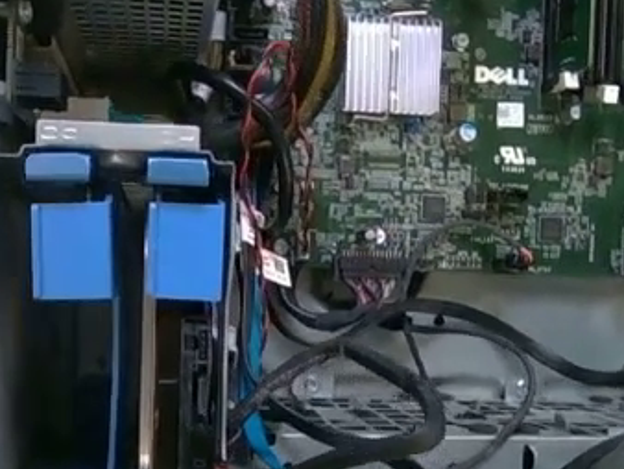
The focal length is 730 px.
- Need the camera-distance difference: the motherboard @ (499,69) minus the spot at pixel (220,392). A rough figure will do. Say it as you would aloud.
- seventeen centimetres
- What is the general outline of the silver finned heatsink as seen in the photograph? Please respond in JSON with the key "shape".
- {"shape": "rectangular"}
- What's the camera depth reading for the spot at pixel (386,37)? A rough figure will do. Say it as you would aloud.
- thirty-five centimetres
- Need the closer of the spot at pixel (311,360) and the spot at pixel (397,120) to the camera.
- the spot at pixel (311,360)
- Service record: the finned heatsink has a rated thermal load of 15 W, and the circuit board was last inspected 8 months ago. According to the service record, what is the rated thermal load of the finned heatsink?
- The rated thermal load of the finned heatsink is 15 W.
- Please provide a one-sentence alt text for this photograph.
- The interior of a computer case shows a circuit board, tangled cables and a bay with coloured plastic tabs.
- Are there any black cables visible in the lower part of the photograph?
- Yes, there are.
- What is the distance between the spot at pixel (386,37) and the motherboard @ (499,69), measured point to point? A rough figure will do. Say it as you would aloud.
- six centimetres
